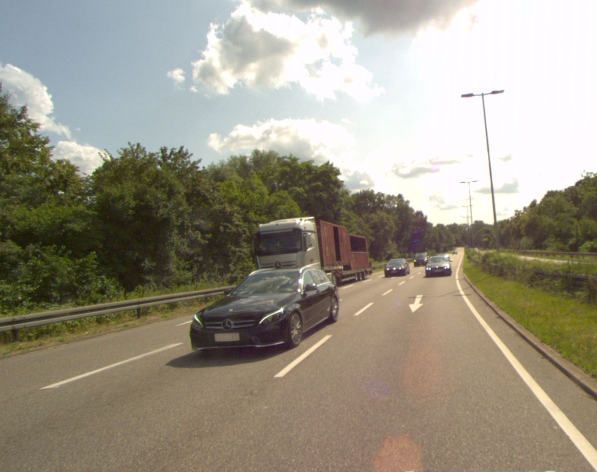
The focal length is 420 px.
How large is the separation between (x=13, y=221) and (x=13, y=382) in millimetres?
12309

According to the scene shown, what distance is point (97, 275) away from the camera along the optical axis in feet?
60.4

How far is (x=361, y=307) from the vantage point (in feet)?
45.9

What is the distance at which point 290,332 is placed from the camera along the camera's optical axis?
7612 millimetres

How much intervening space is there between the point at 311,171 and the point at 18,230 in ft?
113

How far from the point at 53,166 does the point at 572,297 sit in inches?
1094

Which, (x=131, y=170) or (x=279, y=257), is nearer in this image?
(x=279, y=257)

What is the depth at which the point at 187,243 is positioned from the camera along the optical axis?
86.4 feet

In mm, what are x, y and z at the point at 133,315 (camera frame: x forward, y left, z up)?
(16092, 5238, -2776)

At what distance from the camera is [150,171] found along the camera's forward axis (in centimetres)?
2217

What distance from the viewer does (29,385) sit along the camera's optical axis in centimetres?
801

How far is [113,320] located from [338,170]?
42.2 m

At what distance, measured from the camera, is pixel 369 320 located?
10977mm

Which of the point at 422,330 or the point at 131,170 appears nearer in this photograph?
the point at 422,330

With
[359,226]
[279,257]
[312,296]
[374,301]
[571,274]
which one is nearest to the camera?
[312,296]

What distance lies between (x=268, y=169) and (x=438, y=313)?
41.6 metres

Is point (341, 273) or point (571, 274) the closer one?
point (571, 274)

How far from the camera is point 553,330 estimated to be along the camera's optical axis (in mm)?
6752

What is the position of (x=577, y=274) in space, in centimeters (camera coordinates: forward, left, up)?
(924, -714, -96)

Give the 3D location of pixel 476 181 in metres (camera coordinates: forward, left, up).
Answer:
(48.57, -22.27, 7.02)

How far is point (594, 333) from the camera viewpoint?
6.10m

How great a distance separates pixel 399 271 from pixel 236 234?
41.2ft

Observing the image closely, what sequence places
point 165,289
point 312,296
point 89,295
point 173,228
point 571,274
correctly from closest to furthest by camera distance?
point 312,296 → point 571,274 → point 89,295 → point 165,289 → point 173,228
